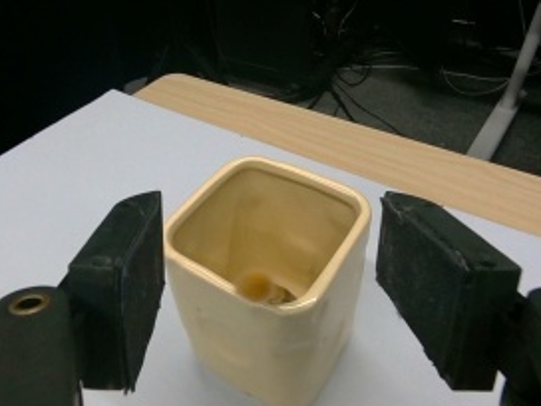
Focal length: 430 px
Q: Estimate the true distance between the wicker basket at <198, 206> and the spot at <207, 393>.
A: This image doesn't seem to have a wicker basket in it.
